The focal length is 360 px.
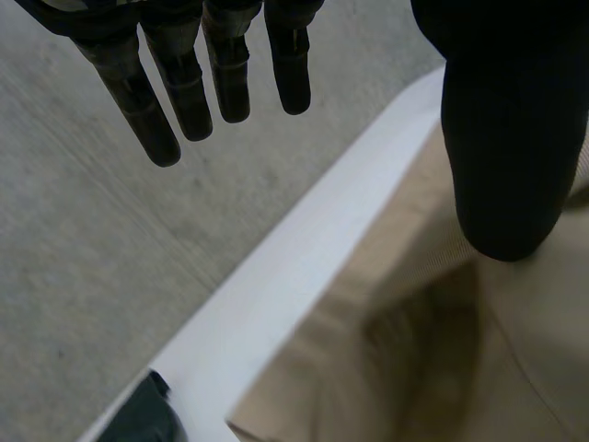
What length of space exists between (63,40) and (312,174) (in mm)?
451

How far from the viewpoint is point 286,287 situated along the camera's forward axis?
410mm

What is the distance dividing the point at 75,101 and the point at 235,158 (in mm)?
250

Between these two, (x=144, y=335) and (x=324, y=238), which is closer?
(x=324, y=238)

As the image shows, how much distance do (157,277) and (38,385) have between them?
7.84 inches

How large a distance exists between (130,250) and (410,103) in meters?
0.560

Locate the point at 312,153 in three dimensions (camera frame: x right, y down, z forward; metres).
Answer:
(0.034, -0.140, 0.718)

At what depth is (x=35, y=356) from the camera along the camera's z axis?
0.471m

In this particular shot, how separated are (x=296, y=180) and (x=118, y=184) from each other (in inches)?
12.22

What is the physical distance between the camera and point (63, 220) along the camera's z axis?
0.500 m

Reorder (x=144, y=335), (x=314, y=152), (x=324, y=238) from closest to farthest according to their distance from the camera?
1. (x=324, y=238)
2. (x=144, y=335)
3. (x=314, y=152)

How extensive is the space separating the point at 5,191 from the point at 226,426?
1.412ft

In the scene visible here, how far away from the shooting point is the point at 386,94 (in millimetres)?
833

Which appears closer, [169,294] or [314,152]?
[169,294]

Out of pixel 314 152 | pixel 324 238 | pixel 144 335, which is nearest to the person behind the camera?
pixel 324 238

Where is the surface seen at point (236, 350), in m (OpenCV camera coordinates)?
(-0.060, 0.129, 0.369)

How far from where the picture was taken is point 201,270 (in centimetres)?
58.9

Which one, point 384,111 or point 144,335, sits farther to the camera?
point 384,111

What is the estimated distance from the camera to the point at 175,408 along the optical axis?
0.360m

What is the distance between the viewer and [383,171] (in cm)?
49.6

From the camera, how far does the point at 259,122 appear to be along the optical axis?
26.15 inches

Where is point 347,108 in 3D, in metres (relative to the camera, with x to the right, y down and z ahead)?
(0.111, -0.248, 0.771)

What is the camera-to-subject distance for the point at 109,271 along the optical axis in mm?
523
